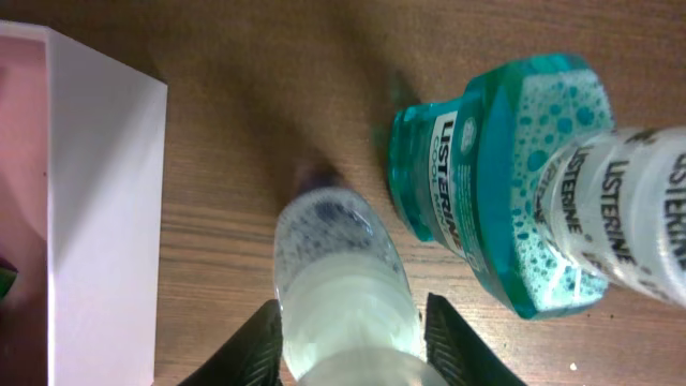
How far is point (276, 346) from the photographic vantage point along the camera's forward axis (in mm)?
90

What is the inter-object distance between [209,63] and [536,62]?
0.582ft

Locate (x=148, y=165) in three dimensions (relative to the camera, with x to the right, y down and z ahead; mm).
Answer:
(-104, -15, 188)

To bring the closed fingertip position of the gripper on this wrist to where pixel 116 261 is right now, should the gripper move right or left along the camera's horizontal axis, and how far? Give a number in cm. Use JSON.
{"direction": "left", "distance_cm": 10.5}

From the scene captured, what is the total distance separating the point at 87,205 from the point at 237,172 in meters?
0.09

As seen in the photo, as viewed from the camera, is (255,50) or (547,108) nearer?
(547,108)

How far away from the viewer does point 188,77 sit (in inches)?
8.08

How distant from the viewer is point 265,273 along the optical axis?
8.75 inches

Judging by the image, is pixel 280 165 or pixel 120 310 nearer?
pixel 120 310

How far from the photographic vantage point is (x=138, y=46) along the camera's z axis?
0.20 meters

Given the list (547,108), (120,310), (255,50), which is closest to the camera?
(547,108)

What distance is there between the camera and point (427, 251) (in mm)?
229

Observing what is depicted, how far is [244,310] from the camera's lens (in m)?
0.22

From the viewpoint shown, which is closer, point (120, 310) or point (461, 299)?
point (120, 310)

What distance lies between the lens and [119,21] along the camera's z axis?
199 mm

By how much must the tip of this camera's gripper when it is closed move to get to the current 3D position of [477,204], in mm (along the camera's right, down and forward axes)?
(40, -31, 5)

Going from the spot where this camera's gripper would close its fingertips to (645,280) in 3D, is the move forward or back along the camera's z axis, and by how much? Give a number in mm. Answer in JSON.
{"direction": "back", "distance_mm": 38}

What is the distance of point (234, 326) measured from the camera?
225 millimetres

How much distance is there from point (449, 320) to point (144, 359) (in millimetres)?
205

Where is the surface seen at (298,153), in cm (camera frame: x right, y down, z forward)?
(-2.6, -2.4, 21.5)

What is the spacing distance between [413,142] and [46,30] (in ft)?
0.49

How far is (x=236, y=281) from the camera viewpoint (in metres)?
0.22

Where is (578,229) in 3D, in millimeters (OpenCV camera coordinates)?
(46, 7, 67)

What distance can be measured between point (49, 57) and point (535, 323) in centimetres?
29.8

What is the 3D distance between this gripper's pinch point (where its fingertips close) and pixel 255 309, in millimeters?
146

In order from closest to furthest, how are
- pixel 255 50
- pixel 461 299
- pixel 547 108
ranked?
1. pixel 547 108
2. pixel 255 50
3. pixel 461 299

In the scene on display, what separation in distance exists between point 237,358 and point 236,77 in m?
0.18
